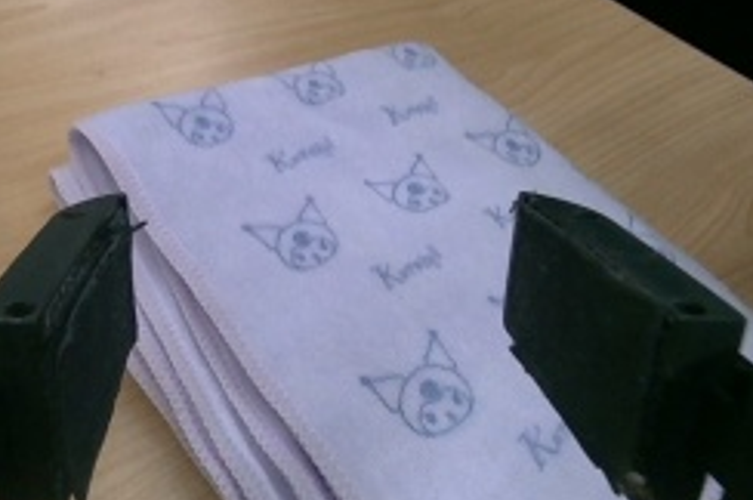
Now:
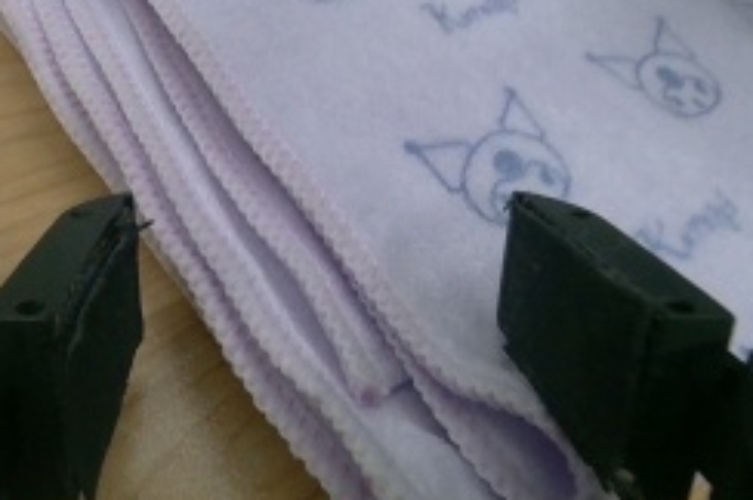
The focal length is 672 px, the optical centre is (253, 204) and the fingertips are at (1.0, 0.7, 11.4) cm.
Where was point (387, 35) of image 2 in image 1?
[347, 294]
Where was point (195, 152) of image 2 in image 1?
[219, 389]
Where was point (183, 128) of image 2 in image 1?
[211, 371]
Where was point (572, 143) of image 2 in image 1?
[476, 370]
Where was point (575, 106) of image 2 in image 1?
[479, 341]
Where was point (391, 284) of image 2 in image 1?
[351, 484]
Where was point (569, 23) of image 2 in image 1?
[477, 272]
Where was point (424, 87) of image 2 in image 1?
[373, 334]
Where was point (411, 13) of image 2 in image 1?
[364, 275]
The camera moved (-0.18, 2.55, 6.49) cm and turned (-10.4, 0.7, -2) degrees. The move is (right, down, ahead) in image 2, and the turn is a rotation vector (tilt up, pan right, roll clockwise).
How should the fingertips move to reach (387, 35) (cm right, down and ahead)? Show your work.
In image 1: (347, 294)
Lens distortion: small
Without the rotation = (347, 294) rotated by (10.4, -0.7, 2) degrees = (337, 174)
Shift in y = 174 − 35 = 139 px
Pixels from centre = 174 − 204 = -30 px
Depth = (focal length × move down − pixels from centre × move ahead) / shift = (672 × 2.55 − (-30) × 6.49) / 139 = (1713.6 − (-194.7)) / 139 = 1908.3 / 139 = 13.7 cm
Right of the camera = (x − centre x) × depth / focal length = (387 − 253) × 13.7 / 672 = 2.7 cm
Down from the camera = (y − centre y) × depth / focal length = (35 − 204) × 13.7 / 672 = -3.4 cm
Offset = (right, down, depth) − fingertips = (2.7, -3.4, 13.7) − (1.0, 0.7, 11.4) = (1.7, -4.1, 2.3) cm
Between the fingers? no
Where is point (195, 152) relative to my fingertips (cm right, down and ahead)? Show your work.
In image 1: (219, 389)
Lens distortion: small
Without the rotation = (219, 389) rotated by (10.4, -0.7, 2) degrees = (208, 261)
Shift in y = 261 − 152 = 109 px
Pixels from centre = 261 − 204 = 57 px
Depth = (focal length × move down − pixels from centre × move ahead) / shift = (672 × 2.55 − 57 × 6.49) / 109 = (1713.6 − 369.93) / 109 = 1343.67 / 109 = 12.3 cm
Right of the camera = (x − centre x) × depth / focal length = (195 − 253) × 12.3 / 672 = -1.1 cm
Down from the camera = (y − centre y) × depth / focal length = (152 − 204) × 12.3 / 672 = -1.0 cm
Offset = (right, down, depth) − fingertips = (-1.1, -1.0, 12.3) − (1.0, 0.7, 11.4) = (-2.1, -1.7, 0.9) cm
Between the fingers? maybe
